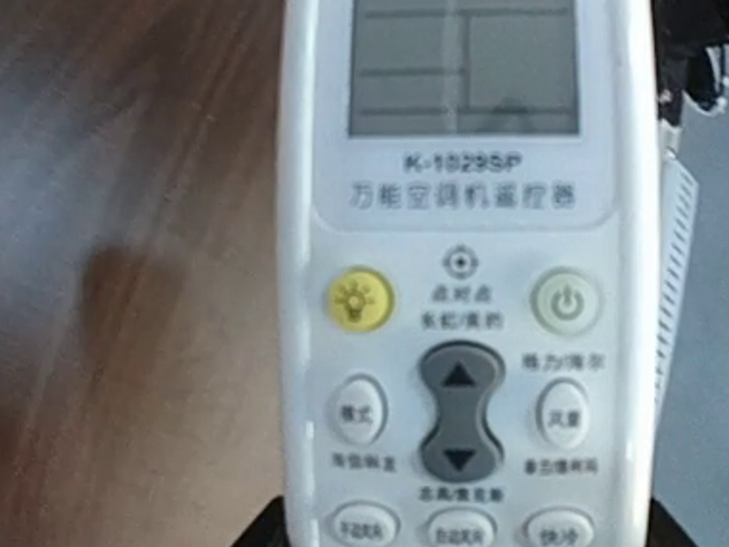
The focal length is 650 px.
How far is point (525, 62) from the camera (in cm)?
7.7
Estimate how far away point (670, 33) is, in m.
0.52
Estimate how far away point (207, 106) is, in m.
0.26
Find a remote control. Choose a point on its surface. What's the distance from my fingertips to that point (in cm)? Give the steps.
Where the fingertips would meet: pixel (463, 532), depth ≈ 9.3 cm
Remote control: pixel (471, 152), depth ≈ 7.7 cm
Forward = object depth - fingertip depth = 7.7 - 9.3 = -1.6 cm
Right of the fingertips ≈ 0.1 cm
Down from the fingertips ≈ -5.9 cm
Distance = √(forward² + right² + down²) = √((-1.6)² + 0.1² + (-5.9)²) = 6.1 cm
